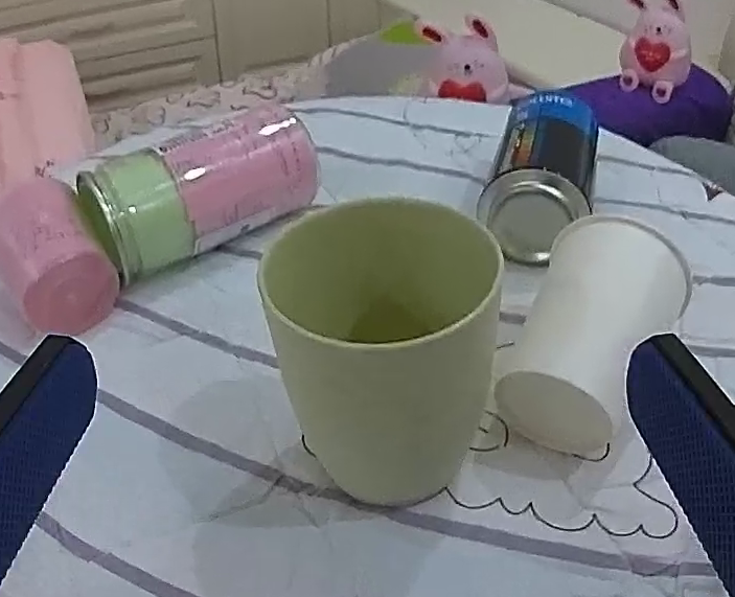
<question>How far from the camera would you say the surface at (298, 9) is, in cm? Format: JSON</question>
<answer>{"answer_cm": 196.0}</answer>
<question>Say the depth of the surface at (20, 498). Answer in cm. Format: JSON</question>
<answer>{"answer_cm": 8.4}</answer>
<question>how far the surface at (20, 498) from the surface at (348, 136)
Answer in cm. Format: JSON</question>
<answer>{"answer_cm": 42.7}</answer>
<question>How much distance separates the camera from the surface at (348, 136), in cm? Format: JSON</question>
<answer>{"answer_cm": 48.0}</answer>
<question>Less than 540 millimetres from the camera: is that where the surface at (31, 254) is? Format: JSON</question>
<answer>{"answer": true}</answer>
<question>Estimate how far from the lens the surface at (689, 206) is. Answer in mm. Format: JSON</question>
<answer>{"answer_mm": 397}</answer>
